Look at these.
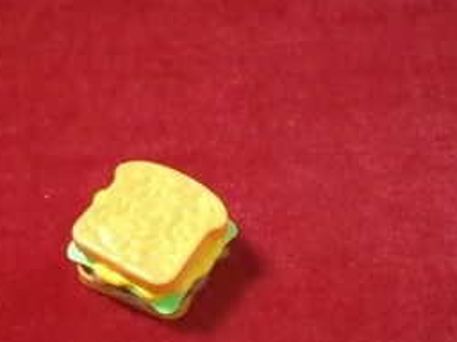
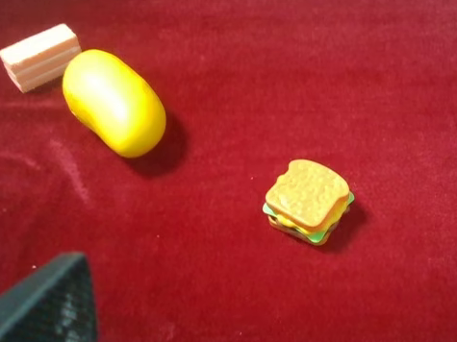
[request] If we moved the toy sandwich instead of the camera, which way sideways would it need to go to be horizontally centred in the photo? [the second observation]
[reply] left
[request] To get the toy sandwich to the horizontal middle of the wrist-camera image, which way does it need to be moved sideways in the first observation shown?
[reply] right
